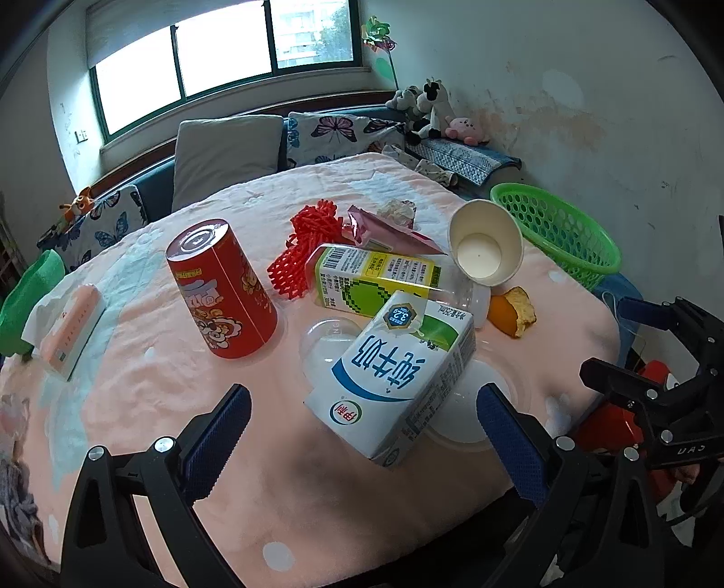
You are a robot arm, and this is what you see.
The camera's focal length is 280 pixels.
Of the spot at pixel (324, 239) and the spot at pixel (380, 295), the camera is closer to the spot at pixel (380, 295).
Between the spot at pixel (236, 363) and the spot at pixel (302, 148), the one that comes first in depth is the spot at pixel (236, 363).
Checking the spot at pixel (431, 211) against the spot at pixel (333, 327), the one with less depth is the spot at pixel (333, 327).
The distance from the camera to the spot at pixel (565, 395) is 18.7 cm.
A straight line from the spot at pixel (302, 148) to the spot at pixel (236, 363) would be 116.6 cm long.
